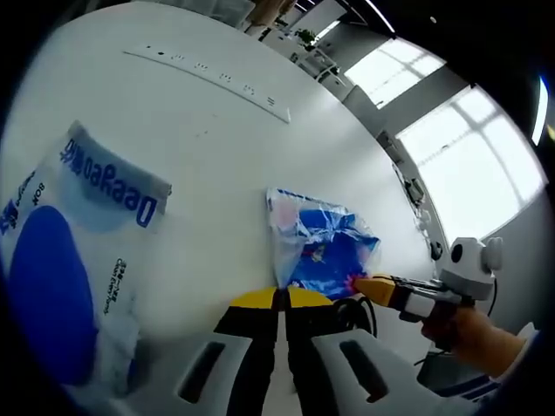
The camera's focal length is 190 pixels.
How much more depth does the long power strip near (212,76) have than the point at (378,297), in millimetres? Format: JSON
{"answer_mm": 45}

